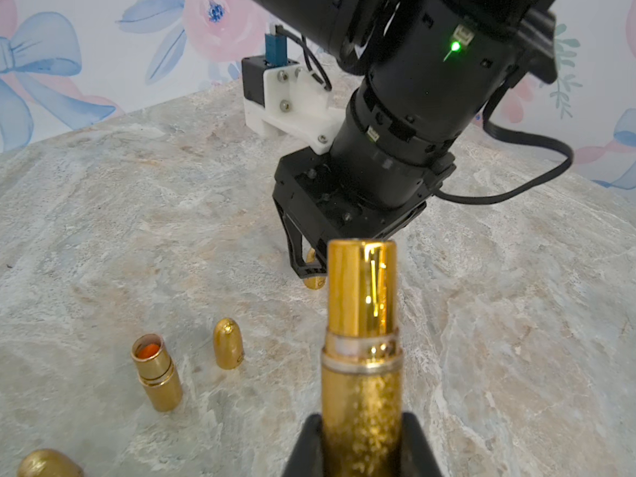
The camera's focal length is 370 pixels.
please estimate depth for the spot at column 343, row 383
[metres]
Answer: Roughly 0.076 m from the viewpoint.
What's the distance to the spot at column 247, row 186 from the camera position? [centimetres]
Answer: 40.8 cm or so.
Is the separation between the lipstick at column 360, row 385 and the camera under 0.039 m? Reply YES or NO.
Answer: NO.
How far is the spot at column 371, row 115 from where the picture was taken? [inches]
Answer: Roughly 7.0 in.
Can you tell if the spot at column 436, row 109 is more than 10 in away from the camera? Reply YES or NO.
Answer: NO.
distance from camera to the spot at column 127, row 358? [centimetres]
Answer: I'd estimate 27.7 cm.
